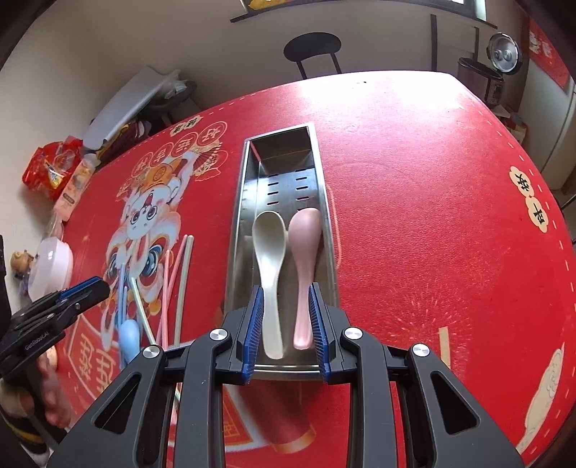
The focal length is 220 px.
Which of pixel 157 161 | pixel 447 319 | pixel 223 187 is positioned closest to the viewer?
pixel 447 319

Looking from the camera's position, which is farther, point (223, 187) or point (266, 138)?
point (223, 187)

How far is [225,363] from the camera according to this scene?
0.216ft

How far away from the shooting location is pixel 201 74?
0.913 m

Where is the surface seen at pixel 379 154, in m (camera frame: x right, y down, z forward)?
(0.129, -0.114, 0.262)

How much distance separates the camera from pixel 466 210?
7.59 inches

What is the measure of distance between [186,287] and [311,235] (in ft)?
0.541

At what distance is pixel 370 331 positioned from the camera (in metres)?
0.176

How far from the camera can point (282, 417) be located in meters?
0.158

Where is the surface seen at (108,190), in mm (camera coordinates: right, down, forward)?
(-499, -140, 477)

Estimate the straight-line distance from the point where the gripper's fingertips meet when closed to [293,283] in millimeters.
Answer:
88

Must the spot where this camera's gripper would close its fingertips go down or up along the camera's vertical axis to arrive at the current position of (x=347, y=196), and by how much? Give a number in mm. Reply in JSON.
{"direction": "up", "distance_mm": 86}

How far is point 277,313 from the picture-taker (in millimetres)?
191

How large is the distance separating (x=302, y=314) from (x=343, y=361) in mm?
124

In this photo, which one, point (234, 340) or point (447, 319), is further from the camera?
point (447, 319)

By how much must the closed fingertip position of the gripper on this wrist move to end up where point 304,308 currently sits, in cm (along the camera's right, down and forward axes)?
(1.8, 2.5, 6.4)

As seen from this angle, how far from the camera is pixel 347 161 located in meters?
0.270

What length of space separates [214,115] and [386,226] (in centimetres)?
46.0

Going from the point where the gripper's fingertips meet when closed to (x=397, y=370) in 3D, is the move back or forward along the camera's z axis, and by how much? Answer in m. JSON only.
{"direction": "back", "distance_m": 0.068}

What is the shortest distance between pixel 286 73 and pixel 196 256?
114.7cm

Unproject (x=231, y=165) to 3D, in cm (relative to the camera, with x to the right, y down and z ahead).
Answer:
(-8.3, -11.9, 33.4)

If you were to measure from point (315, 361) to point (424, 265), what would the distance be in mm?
139

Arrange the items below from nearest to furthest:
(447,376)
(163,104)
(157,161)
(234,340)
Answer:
1. (447,376)
2. (234,340)
3. (157,161)
4. (163,104)

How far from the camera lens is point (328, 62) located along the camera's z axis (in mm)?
883

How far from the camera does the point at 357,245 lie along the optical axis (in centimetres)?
21.8

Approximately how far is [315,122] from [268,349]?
0.333m
